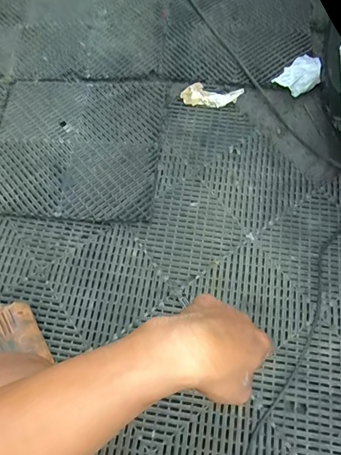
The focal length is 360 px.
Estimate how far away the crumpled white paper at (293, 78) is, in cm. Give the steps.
Opposite edges: (281, 87), (318, 57)
Actual span ≈ 12.1 cm
Span in the image = √((318 − 281)² + (87 − 57)²) = 48 px
Depth = focal length × actual span / span in the image = 360 × 12.1 / 48 = 90.8 cm
